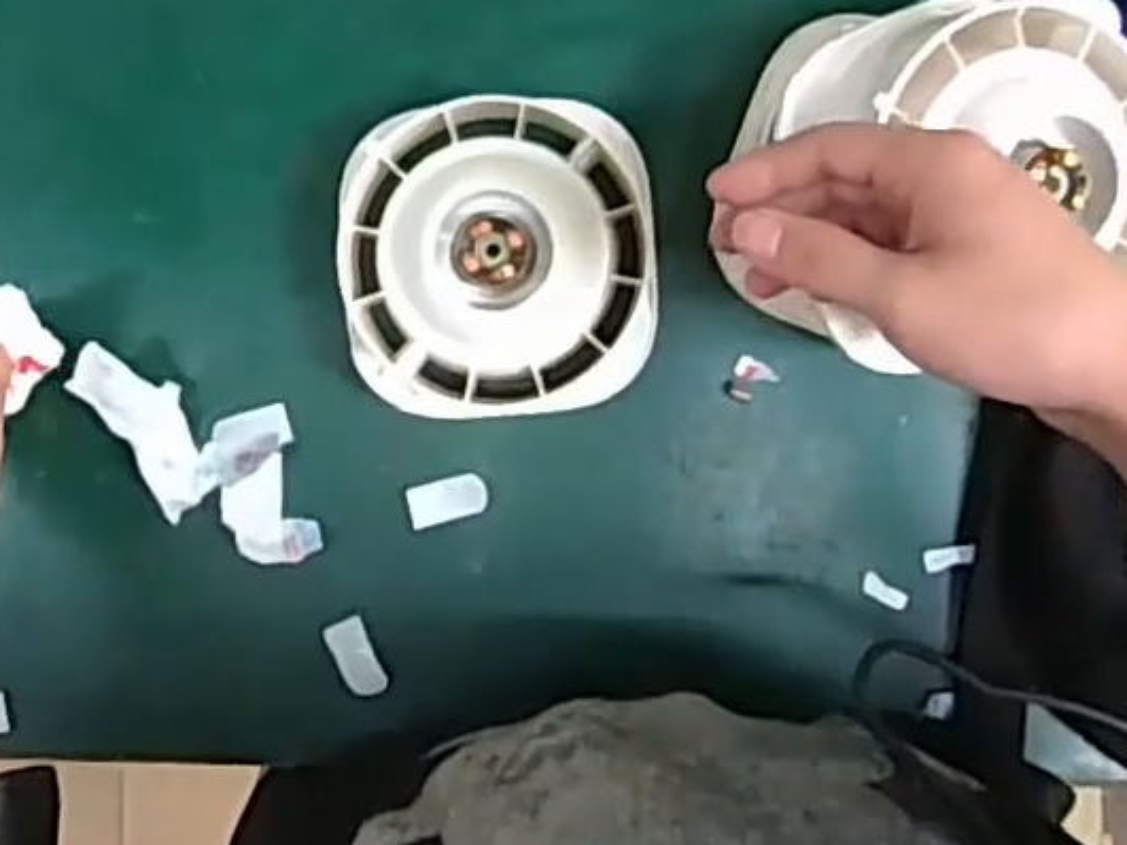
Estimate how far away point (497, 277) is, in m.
0.541
